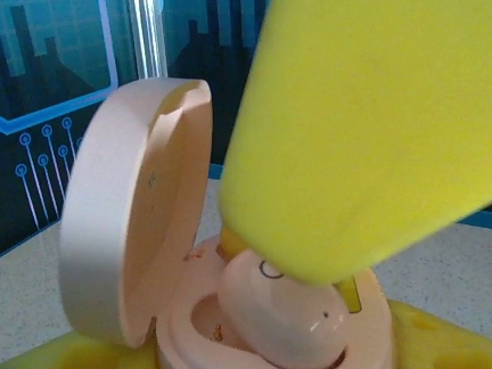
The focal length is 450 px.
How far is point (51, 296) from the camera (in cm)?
49.6
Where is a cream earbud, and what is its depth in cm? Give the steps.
Location: (292, 321)
Edge pixels: (219, 289), (345, 345)
Size in pixels = sqrt((345 - 219)**2 + (345 - 289)**2) = 138 px
Physical size ~ 2.0 cm
Distance = focal length * physical size / size in pixels = 450 * 2.0 / 138 = 6.5 cm
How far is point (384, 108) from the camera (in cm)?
3.7
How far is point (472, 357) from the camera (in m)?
0.065
